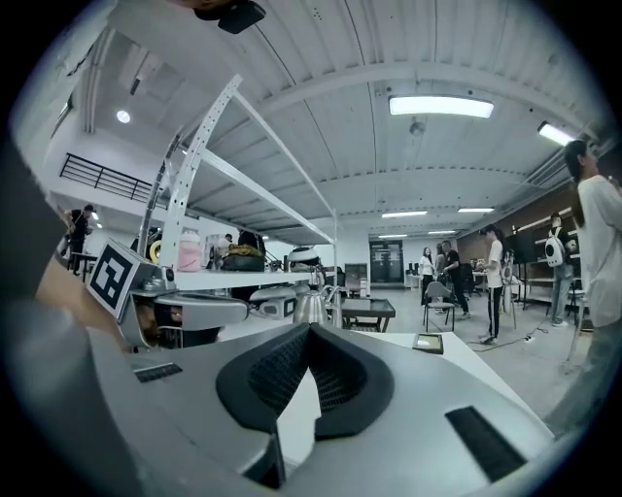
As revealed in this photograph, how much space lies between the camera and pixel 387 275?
5179 millimetres

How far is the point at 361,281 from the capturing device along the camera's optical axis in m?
5.04

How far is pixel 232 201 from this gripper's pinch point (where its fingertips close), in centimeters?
87.0

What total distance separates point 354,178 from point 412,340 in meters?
2.87

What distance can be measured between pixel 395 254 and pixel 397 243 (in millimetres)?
452

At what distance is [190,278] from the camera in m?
0.34

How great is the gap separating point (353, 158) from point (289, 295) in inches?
91.95

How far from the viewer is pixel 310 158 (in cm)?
225.7

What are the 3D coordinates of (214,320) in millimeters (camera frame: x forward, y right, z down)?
(137, -109, 83)

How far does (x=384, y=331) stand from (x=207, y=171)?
181.2 cm

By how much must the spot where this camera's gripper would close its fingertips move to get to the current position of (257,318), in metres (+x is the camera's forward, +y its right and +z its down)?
(0.924, -0.413, 0.502)

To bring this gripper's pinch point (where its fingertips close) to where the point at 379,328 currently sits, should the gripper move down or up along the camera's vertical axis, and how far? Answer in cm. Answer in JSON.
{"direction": "down", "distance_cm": 93.3}

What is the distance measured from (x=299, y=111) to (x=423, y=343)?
2286 mm

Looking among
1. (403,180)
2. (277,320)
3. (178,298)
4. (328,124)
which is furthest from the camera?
(403,180)

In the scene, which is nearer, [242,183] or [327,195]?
[242,183]

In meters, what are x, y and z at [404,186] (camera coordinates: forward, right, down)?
(2.821, 2.096, -1.361)

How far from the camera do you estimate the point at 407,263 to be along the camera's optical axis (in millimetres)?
4875

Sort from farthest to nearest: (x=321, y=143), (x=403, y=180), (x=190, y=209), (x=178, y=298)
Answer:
1. (x=403, y=180)
2. (x=321, y=143)
3. (x=190, y=209)
4. (x=178, y=298)

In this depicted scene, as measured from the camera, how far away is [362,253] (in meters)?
5.22

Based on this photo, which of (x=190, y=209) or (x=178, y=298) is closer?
(x=178, y=298)

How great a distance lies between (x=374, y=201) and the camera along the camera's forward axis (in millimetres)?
3676

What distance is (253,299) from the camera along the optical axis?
1.16m

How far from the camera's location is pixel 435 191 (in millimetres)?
2764

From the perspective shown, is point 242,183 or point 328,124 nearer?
point 242,183

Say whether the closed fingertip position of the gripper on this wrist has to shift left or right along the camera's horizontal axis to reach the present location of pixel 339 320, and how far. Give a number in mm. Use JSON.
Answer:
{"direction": "right", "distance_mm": 87}

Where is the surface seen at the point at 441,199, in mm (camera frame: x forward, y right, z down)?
(3045, 3487, -1285)

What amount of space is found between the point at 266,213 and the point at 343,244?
4.67 meters
